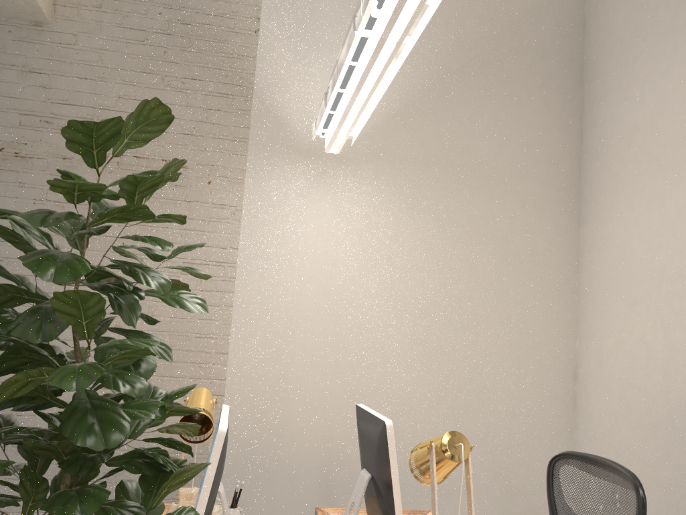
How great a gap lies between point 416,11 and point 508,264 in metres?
2.05

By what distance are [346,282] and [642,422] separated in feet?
5.29

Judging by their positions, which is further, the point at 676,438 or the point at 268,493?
the point at 268,493

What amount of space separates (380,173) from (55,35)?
1.87m

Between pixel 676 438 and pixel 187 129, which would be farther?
pixel 187 129

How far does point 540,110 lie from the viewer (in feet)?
11.7

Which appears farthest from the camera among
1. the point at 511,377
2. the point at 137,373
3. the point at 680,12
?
the point at 511,377

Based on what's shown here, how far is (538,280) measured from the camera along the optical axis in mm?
3450

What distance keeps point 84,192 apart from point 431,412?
2.77 metres

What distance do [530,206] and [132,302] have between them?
9.67 feet

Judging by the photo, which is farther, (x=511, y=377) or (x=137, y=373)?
(x=511, y=377)

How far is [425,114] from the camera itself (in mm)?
3439

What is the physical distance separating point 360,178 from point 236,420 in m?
1.46

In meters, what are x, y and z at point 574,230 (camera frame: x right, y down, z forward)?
(1.37, -0.22, 3.53)

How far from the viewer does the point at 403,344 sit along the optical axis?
129 inches

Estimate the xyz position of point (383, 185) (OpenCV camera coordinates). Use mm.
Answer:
(228, -458, 3348)

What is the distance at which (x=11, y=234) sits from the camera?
847mm

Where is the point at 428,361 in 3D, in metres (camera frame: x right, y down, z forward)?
(0.47, 0.52, 3.28)

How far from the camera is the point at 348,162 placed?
10.9 feet

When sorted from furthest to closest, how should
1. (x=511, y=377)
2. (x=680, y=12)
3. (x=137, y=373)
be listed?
(x=511, y=377), (x=680, y=12), (x=137, y=373)

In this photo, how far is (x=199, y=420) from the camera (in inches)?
87.4

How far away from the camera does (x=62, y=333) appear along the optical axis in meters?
2.96

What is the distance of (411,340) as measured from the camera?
3277mm
